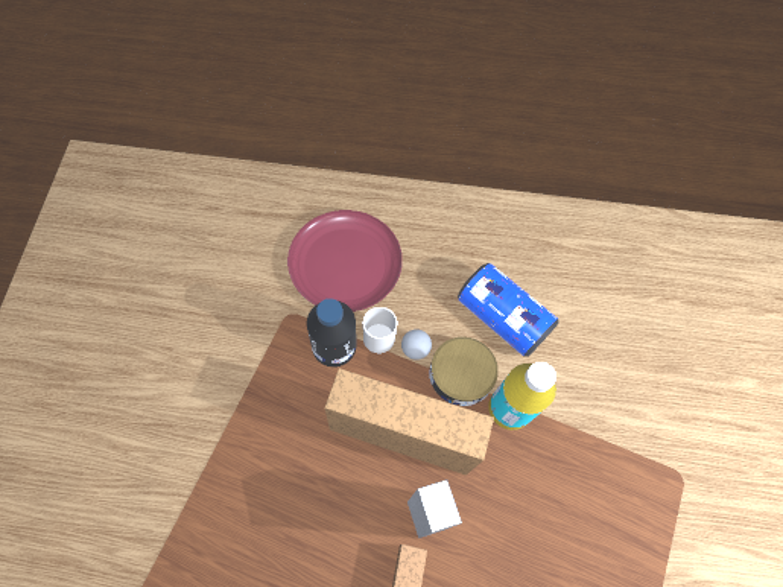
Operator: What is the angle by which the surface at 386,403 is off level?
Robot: 0°
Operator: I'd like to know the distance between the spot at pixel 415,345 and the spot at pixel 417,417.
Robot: 13.8 cm
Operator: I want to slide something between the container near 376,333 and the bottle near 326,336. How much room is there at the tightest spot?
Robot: 1.0 cm
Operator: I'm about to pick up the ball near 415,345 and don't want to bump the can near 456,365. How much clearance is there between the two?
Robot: 0.7 cm
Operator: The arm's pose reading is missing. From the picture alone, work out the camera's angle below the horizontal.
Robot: 65°
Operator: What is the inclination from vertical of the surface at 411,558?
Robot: 90°
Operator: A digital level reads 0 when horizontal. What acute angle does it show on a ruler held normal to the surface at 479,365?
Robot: 90°
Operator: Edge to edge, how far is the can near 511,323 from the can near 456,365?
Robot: 2.6 cm
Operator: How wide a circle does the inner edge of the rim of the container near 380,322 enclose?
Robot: 4.0 cm
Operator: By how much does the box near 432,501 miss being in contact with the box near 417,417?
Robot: 3.5 cm
